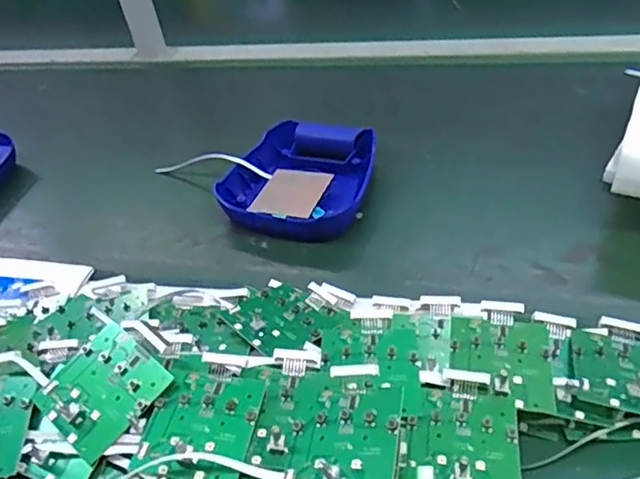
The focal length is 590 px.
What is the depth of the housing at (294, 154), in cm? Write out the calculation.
Opposite edges: (215, 183), (369, 183)
Physical span ~ 18.2 cm
Span in the image = 369 - 215 = 154 px
Depth = focal length * physical span / span in the image = 590 * 18.2 / 154 = 69.7 cm
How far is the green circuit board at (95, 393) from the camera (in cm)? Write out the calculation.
Opposite edges: (59, 432), (143, 349)
Physical span ~ 8.6 cm
Span in the image = sqrt((143 - 59)**2 + (432 - 349)**2) = 118 px
Depth = focal length * physical span / span in the image = 590 * 8.6 / 118 = 43.0 cm
